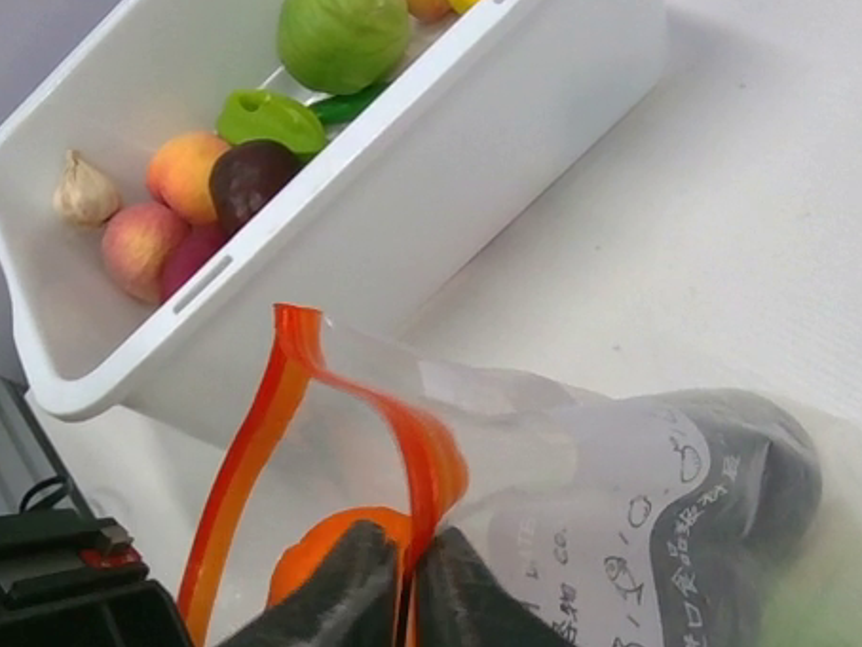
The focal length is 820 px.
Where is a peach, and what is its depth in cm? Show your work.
Pixel: (185, 158)
Endpoints: (178, 212), (192, 133)
Apparent size = sqrt((192 - 178)^2 + (212 - 133)^2) = 80 px
Actual size: about 5.8 cm
Depth = focal length * actual size / apparent size = 820 * 5.8 / 80 = 59.5 cm
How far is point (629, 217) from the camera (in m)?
0.466
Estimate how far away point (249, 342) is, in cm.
43.1
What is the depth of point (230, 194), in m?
0.537
